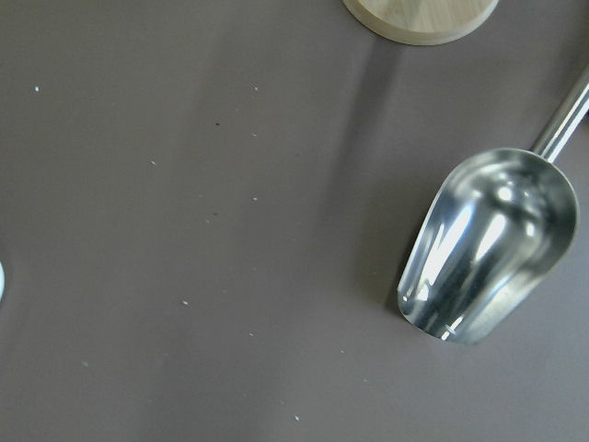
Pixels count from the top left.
Query: How far off is the point at x=386, y=95 from whoever took this picture (meters)?
Result: The depth is 0.35 meters.
Query: Between the point at x=158, y=389 and the point at x=357, y=195, what's the distance (meters)?
Result: Best guess: 0.21 meters.
Query: Along the viewing direction, how far away is the point at x=357, y=195 (meters)?
Result: Its depth is about 0.34 meters.
Query: What's the z-distance of the point at x=162, y=52 from the camera (meters)?
Result: 0.35 meters, roughly.
Query: I'd like to know the distance between the point at x=386, y=95 and the point at x=502, y=337. (in meters)
Result: Straight line: 0.21 meters.
Query: What distance is there between the point at x=162, y=52 and the point at x=452, y=394 (meters)?
Result: Just about 0.36 meters.
